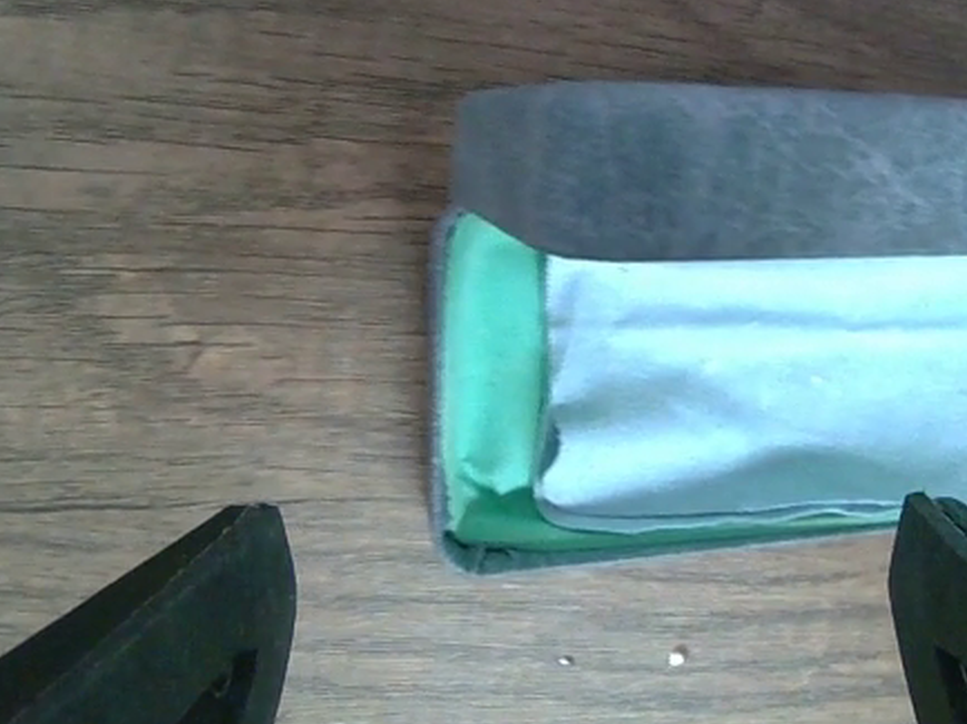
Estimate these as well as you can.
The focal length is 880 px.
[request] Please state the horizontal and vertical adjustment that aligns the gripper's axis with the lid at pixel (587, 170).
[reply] left: 1 mm, then up: 42 mm
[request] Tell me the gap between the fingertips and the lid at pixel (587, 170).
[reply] 43 mm
